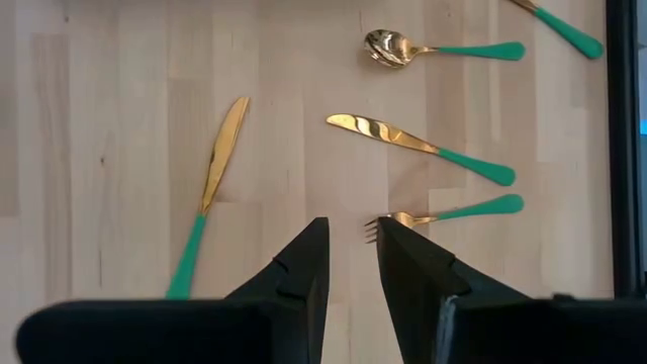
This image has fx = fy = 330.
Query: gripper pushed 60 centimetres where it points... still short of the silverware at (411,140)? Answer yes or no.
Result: No.
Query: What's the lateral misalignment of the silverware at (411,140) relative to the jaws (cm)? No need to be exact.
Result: Right 9 centimetres.
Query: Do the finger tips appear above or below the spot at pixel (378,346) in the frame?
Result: Above.
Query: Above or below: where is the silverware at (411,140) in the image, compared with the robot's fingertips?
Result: Above.
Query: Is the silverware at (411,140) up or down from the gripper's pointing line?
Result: Down.
